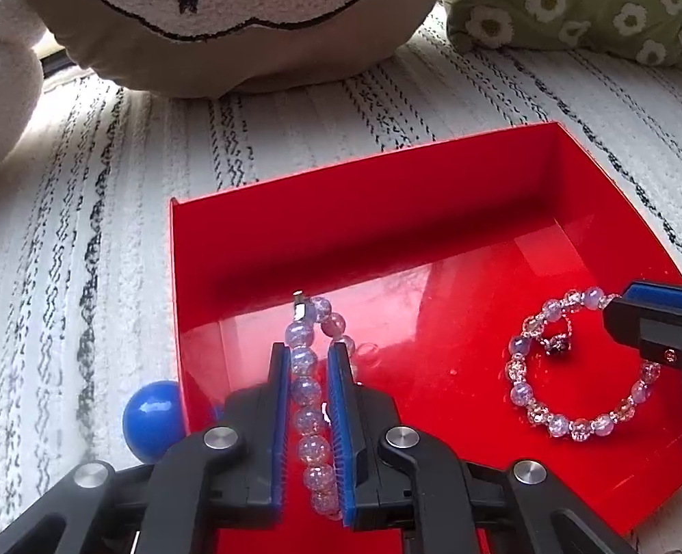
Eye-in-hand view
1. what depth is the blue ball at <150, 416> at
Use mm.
roughly 127 millimeters
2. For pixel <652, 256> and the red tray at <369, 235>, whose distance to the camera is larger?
the red tray at <369, 235>
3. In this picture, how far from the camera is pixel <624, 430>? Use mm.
roughly 157 millimeters
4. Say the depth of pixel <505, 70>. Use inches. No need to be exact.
roughly 13 inches
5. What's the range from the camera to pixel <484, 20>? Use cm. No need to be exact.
roughly 32 centimeters
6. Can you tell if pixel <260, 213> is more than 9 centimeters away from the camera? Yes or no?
yes
